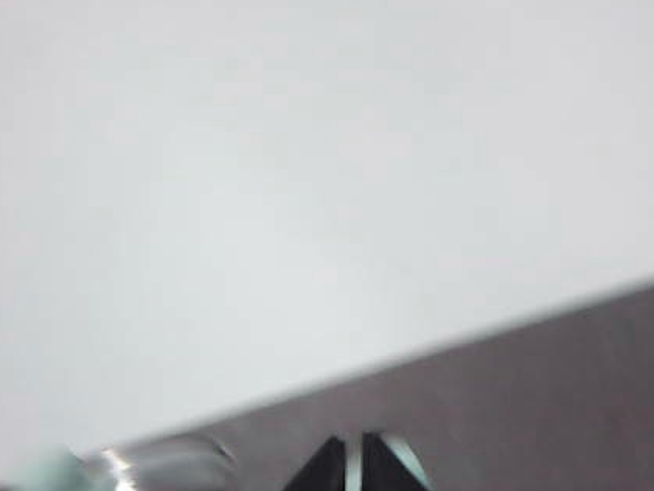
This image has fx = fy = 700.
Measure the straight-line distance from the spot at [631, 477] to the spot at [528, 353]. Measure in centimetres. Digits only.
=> 23.2
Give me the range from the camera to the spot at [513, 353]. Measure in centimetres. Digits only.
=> 67.2
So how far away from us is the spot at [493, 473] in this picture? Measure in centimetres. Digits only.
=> 49.6
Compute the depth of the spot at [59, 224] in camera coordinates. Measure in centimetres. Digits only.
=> 83.0
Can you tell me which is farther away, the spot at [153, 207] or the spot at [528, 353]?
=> spot at [153, 207]
